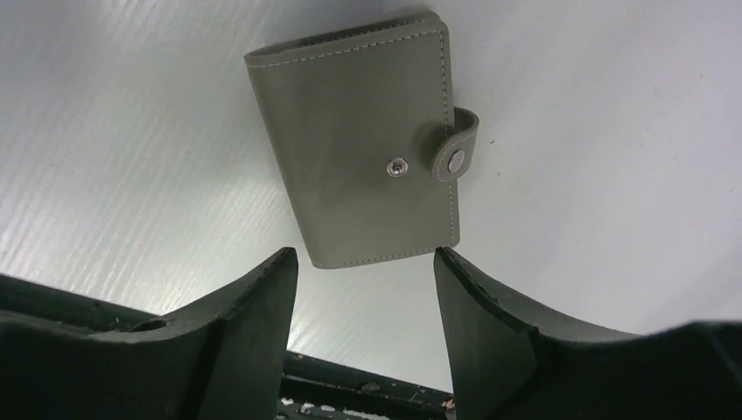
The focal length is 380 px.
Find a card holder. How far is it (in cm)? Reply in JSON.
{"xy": [372, 136], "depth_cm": 14.5}
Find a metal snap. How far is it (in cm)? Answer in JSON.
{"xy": [397, 166], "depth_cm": 15.2}
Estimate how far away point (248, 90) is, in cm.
15.3
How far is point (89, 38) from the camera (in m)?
0.130
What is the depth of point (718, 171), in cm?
25.6
